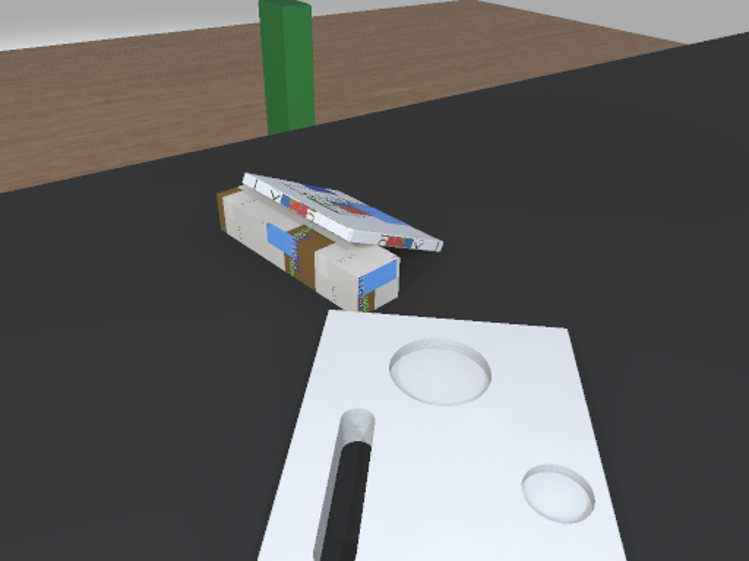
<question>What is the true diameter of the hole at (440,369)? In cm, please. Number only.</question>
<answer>4.4</answer>
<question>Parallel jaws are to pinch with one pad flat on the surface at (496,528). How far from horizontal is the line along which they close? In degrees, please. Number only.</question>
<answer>90</answer>
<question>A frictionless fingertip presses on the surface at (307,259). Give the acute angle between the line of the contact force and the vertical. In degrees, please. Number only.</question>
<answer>89</answer>
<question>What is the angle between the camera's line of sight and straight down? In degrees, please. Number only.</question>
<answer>57</answer>
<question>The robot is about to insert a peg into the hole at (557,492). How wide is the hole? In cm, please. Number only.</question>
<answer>2.5</answer>
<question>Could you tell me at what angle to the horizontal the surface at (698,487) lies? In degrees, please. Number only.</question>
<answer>0</answer>
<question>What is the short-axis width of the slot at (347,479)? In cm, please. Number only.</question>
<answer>1.4</answer>
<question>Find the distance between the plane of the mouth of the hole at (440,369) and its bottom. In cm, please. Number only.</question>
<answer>0.6</answer>
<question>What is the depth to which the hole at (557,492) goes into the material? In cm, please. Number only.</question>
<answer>0.4</answer>
